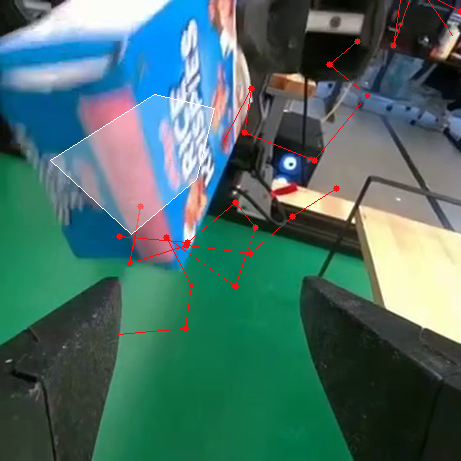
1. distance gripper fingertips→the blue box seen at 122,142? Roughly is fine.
5 centimeters
